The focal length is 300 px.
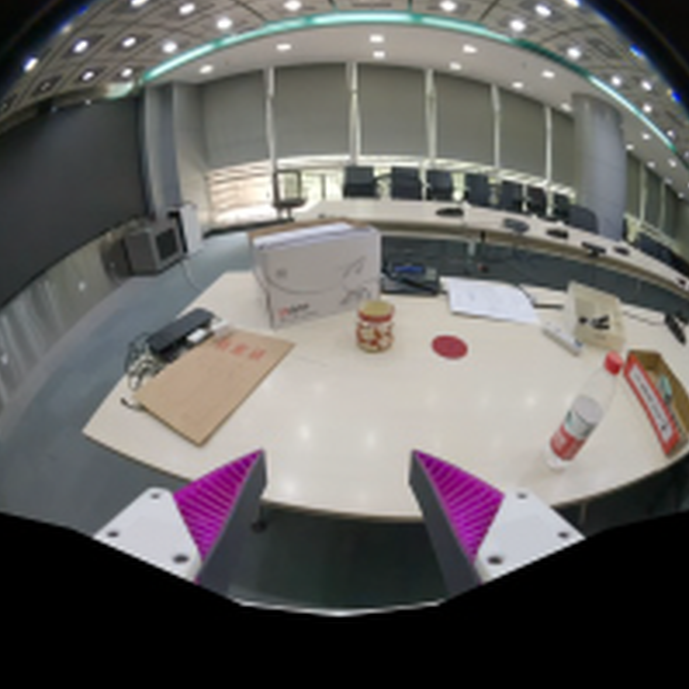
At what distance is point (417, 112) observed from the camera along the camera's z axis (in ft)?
12.293

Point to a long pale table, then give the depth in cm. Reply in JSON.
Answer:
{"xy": [351, 424], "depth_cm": 51.8}

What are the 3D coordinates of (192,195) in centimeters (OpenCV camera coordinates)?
(-238.2, -232.8, 387.7)

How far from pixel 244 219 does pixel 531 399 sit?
5241mm

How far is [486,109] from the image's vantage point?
11.658 ft

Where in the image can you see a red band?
(566, 444)

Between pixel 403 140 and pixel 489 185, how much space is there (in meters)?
1.618

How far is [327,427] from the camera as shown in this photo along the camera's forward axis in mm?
512

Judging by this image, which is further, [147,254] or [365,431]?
[147,254]

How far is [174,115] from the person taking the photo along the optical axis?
2867 millimetres

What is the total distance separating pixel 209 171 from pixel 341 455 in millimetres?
5393

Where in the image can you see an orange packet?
(663,399)

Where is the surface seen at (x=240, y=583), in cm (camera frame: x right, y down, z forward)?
(-40.3, 93.9, 84.1)

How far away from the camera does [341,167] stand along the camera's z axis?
14.176 feet

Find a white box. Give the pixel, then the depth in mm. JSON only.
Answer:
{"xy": [313, 271], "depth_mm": 716}

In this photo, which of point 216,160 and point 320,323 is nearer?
point 320,323

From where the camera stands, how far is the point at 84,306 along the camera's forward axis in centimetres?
252.6

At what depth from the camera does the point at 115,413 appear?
1.700ft

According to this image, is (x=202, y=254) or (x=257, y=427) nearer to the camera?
(x=257, y=427)

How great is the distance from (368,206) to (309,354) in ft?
6.269

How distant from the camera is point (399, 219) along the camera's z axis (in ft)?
5.938
